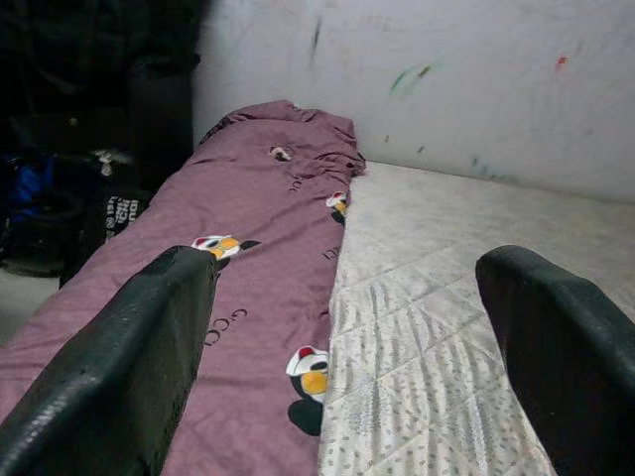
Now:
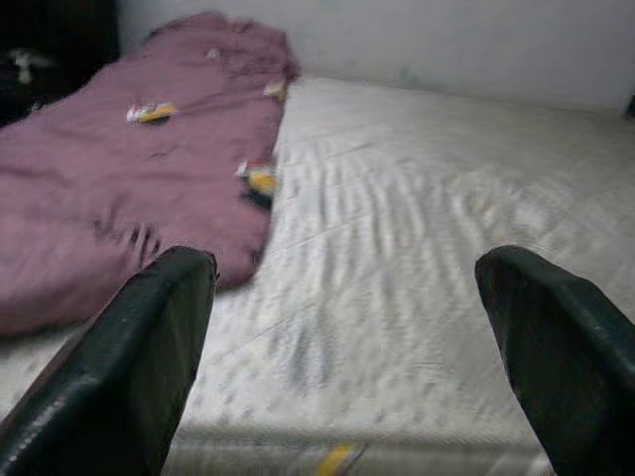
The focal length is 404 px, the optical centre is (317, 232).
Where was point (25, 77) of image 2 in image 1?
[107, 171]
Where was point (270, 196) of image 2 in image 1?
[321, 407]
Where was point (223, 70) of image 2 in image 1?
[286, 173]
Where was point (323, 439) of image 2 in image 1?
out of view
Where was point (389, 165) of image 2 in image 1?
[454, 330]
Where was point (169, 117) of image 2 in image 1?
[228, 260]
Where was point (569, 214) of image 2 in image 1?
out of view
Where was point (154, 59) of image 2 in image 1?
[220, 163]
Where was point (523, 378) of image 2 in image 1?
on the gripper
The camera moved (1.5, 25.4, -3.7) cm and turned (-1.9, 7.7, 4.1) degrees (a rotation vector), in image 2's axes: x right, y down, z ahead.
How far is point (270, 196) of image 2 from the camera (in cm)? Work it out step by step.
Match in image 1: (321, 407)
Lens distortion: small
Corrected for the turn = (321, 407) rotated by (1.9, -7.7, -4.1) degrees = (279, 393)
Parallax in y = 393 − 196 = 197 px
Pixels from centre = 393 − 232 = 161 px
Depth = (focal length × move down − pixels from centre × move ahead) ÷ parallax = (404 × 25.4 − 161 × (-3.7)) ÷ 197 = (10261.6 − (-595.7)) ÷ 197 = 10857.3 ÷ 197 = 55.1 cm
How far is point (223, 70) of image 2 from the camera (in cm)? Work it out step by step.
Match in image 1: (286, 173)
Lens distortion: small
Corrected for the turn = (286, 173) rotated by (1.9, -7.7, -4.1) degrees = (225, 162)
Parallax in y = 162 − 70 = 92 px
Pixels from centre = 162 − 232 = -70 px
Depth = (focal length × move down − pixels from centre × move ahead) ÷ parallax = (404 × 25.4 − (-70) × (-3.7)) ÷ 92 = (10261.6 − 259) ÷ 92 = 10002.6 ÷ 92 = 108.7 cm
